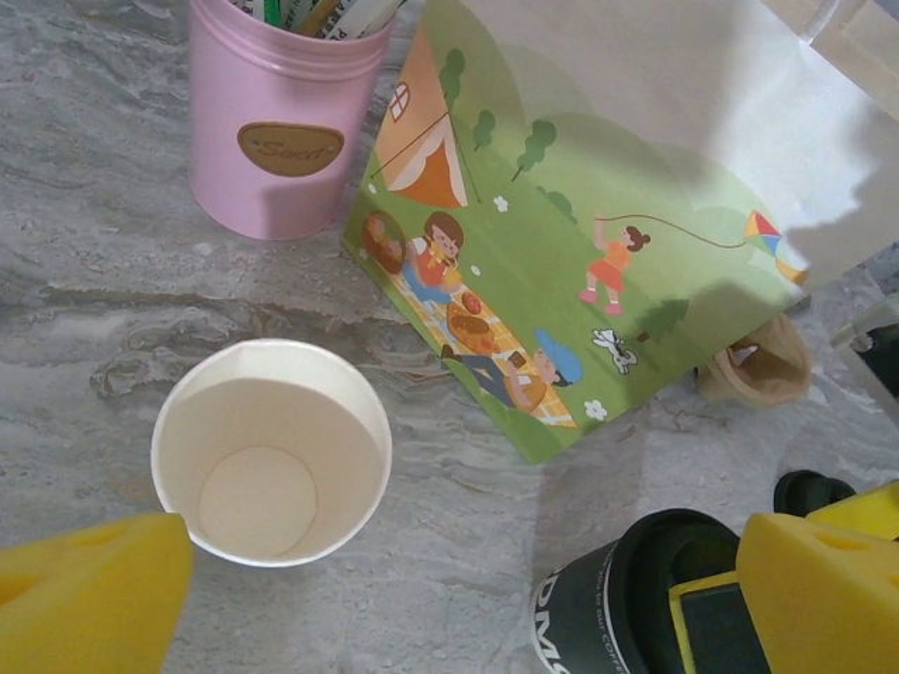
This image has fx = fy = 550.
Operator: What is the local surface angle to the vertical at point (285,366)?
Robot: ~21°
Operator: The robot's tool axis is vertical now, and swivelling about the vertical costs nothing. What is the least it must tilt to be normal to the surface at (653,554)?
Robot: ~61°
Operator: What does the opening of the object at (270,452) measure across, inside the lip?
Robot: ~79 mm
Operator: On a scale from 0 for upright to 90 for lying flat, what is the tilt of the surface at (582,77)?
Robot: ~1°
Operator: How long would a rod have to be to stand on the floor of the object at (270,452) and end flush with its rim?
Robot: ~105 mm
